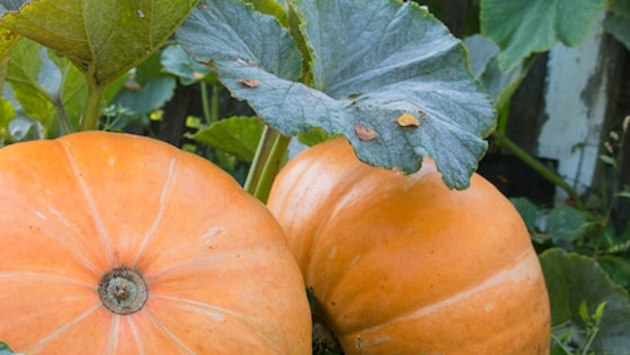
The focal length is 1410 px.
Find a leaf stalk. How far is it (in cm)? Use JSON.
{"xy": [266, 163], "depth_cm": 155.4}
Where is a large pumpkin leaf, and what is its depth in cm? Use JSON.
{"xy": [350, 73], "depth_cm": 145.0}
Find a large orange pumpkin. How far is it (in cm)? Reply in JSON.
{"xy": [113, 306], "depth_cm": 122.1}
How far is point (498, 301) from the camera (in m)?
1.440
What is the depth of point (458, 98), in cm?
142.4
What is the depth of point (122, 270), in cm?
123.9
